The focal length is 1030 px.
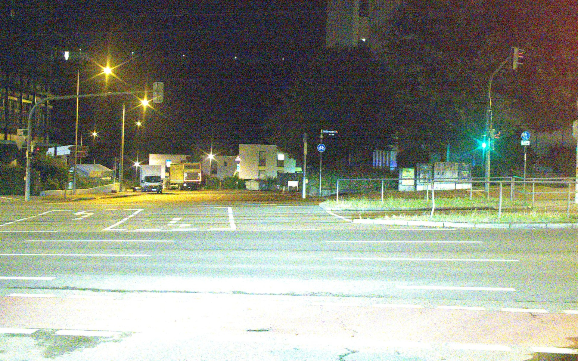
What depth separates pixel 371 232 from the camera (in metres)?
22.4

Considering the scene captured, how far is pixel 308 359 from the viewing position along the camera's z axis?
836 cm

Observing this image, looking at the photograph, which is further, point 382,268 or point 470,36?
point 470,36

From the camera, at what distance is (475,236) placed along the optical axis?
21180 millimetres

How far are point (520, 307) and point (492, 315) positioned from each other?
0.80 meters

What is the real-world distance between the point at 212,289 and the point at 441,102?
38.9 meters

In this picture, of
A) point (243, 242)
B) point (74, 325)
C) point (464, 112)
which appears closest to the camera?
point (74, 325)

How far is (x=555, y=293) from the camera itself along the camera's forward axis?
43.1 feet

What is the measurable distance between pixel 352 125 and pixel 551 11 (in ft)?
40.8

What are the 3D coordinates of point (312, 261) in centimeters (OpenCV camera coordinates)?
(40, 135, 1647)

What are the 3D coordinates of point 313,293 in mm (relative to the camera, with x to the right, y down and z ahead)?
(332, 1441, 12836)

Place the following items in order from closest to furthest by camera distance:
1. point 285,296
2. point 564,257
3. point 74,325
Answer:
point 74,325 → point 285,296 → point 564,257

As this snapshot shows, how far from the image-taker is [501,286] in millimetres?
13706

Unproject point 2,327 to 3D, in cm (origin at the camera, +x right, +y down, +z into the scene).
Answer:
(-264, 140, 959)

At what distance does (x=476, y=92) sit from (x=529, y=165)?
8515mm

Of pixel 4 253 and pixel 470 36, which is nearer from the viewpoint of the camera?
pixel 4 253

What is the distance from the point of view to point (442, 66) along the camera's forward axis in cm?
5197

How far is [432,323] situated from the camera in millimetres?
10419

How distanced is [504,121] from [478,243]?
3107cm

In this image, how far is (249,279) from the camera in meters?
14.1

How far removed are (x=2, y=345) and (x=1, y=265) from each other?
274 inches

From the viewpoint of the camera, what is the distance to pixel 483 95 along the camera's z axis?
51.8 metres
